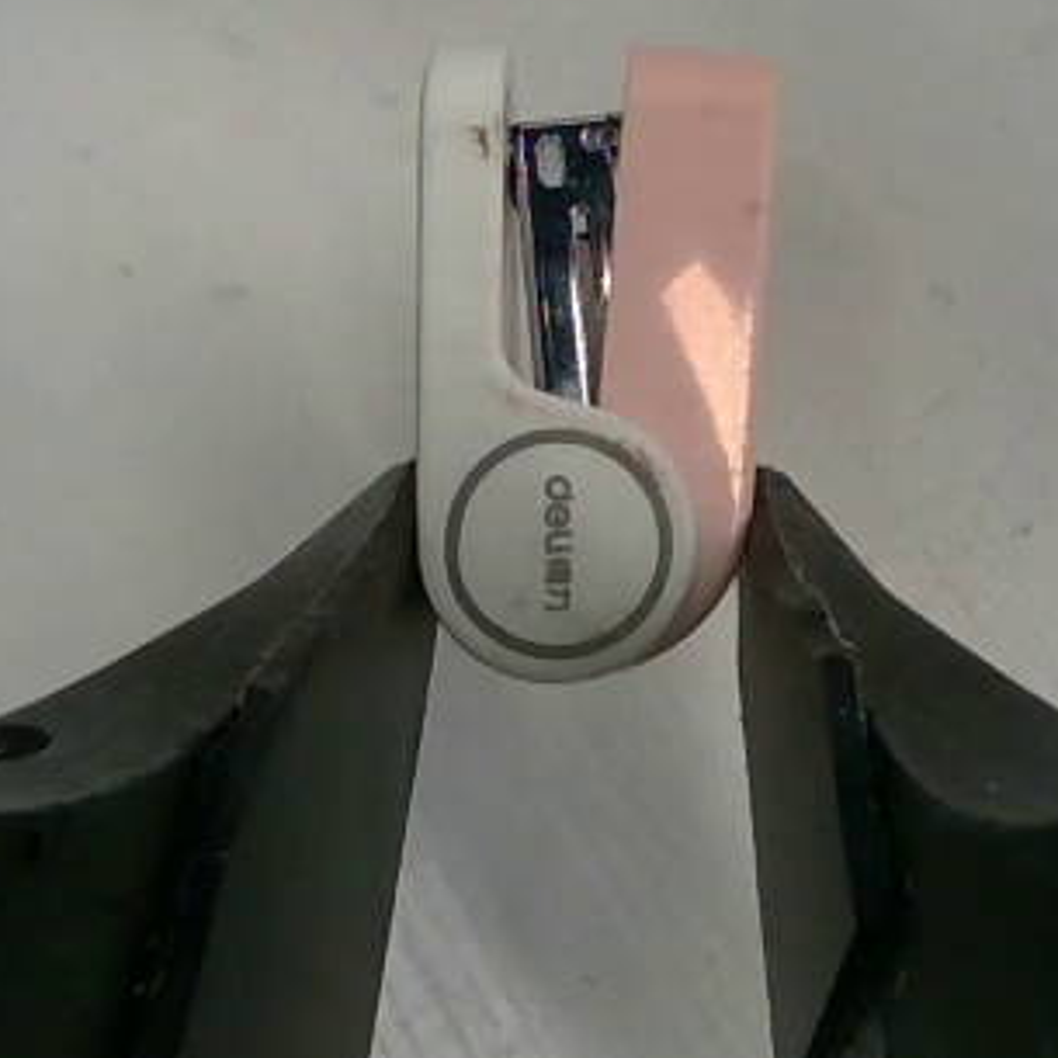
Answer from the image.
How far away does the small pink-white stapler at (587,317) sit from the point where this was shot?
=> Approximately 131 millimeters.
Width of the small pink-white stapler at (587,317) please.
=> 31 millimeters, roughly.
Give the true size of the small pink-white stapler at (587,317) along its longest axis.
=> close to 54 millimeters
